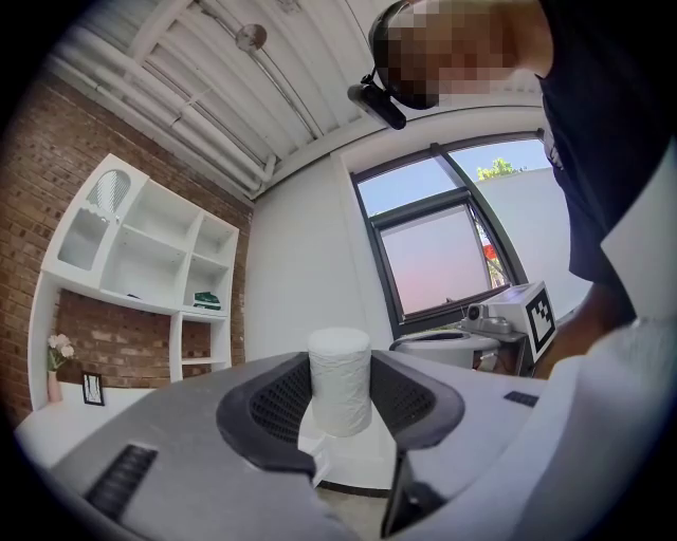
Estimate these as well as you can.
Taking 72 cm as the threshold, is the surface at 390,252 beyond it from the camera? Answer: Yes
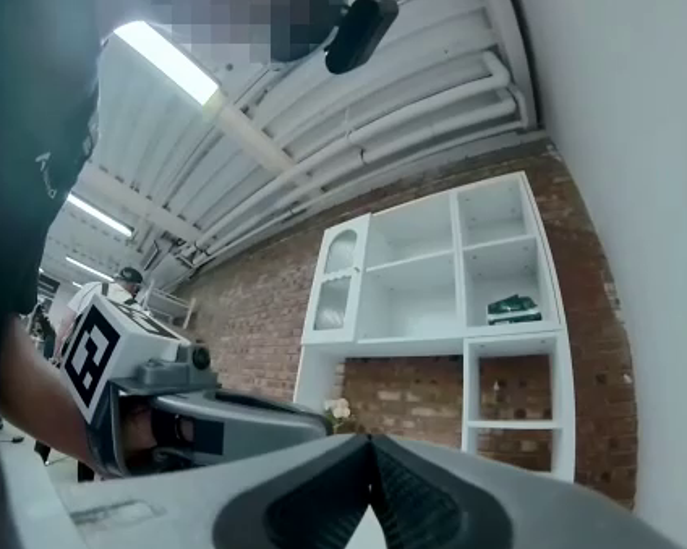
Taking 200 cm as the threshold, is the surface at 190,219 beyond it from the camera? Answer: Yes
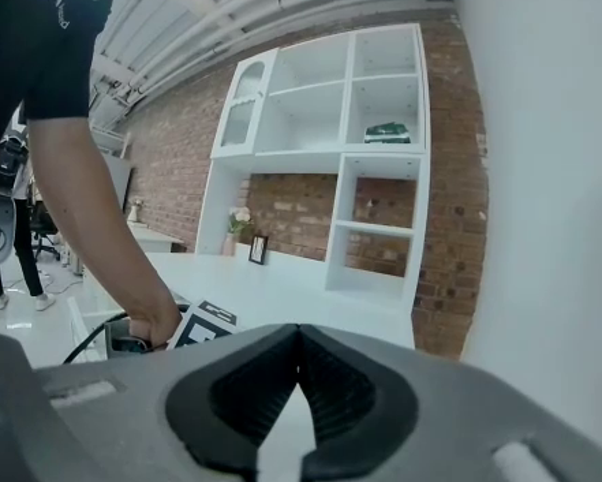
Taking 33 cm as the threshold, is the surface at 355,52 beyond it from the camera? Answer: Yes
